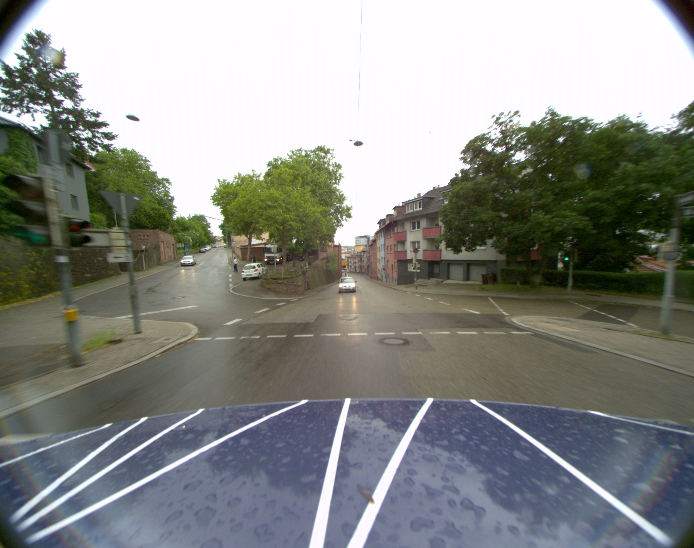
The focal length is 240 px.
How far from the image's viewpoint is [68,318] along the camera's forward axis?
4.28 metres

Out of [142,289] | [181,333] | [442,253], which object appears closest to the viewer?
[181,333]

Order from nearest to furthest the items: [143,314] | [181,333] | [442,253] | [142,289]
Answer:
[181,333] → [143,314] → [142,289] → [442,253]

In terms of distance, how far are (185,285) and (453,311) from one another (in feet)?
69.3

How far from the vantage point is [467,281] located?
26121 mm

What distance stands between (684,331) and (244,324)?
53.5 ft

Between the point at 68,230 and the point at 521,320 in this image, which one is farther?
the point at 521,320

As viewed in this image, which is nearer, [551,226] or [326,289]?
[551,226]

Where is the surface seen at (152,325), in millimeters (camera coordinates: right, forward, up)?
(-7148, 8906, -1773)

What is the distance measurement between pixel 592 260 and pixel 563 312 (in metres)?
16.4

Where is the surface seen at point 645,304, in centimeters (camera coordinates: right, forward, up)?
(1624, 1333, -155)

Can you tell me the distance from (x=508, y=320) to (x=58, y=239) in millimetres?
12374

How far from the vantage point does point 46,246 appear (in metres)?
3.89

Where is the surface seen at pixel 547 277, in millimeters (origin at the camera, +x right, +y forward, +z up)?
(15451, 18872, -38)

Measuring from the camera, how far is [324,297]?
65.9ft

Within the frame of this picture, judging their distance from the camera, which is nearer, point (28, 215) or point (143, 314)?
point (28, 215)

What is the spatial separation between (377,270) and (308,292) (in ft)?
148

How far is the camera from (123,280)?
2288 centimetres

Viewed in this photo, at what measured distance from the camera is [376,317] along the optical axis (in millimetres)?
9716

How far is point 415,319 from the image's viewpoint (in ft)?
29.9

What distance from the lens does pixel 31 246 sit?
150 inches

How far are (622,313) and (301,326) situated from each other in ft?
50.8

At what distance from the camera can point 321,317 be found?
9817mm
